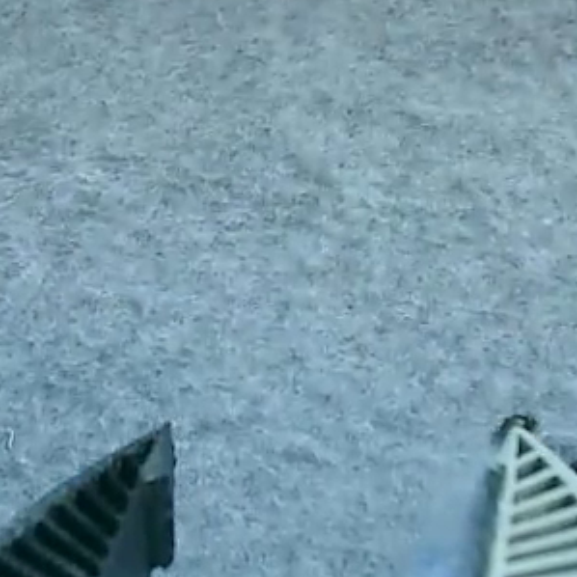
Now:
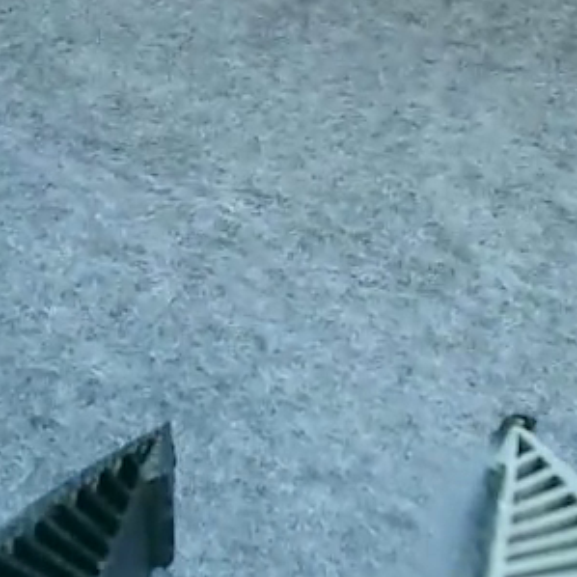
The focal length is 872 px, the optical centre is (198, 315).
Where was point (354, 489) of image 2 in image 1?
[249, 434]
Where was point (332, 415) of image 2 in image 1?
[216, 364]
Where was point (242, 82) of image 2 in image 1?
[81, 48]
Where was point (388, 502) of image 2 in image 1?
[284, 438]
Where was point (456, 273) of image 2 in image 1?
[320, 200]
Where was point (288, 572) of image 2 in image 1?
[195, 525]
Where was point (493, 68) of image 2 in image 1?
out of view
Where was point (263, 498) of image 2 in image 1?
hidden
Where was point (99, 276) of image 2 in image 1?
out of view
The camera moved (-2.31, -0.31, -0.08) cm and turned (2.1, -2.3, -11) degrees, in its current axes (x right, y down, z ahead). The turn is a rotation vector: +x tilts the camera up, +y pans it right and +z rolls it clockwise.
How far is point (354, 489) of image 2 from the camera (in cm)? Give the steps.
Same point in image 1: (249, 434)
Lens distortion: small
Corrected for the turn = (249, 434) rotated by (-2.1, 2.3, 11) degrees = (257, 478)
Shift in x = 257 − 354 = -97 px
Pixels from centre = 257 − 198 = 59 px
Depth = (focal length × move right − pixels from centre × move ahead) ÷ shift = (872 × (-2.31) − 59 × (-0.08)) ÷ (-97) = (-2014.32 − (-4.72)) ÷ (-97) = -2009.6 ÷ (-97) = 20.7 cm
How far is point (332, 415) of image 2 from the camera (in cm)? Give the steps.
Same point in image 1: (216, 364)
Lens distortion: small
Corrected for the turn = (216, 364) rotated by (-2.1, 2.3, 11) degrees = (238, 402)
Shift in x = 238 − 332 = -94 px
Pixels from centre = 238 − 198 = 40 px
Depth = (focal length × move right − pixels from centre × move ahead) ÷ shift = (872 × (-2.31) − 40 × (-0.08)) ÷ (-94) = (-2014.32 − (-3.2)) ÷ (-94) = -2011.12 ÷ (-94) = 21.4 cm
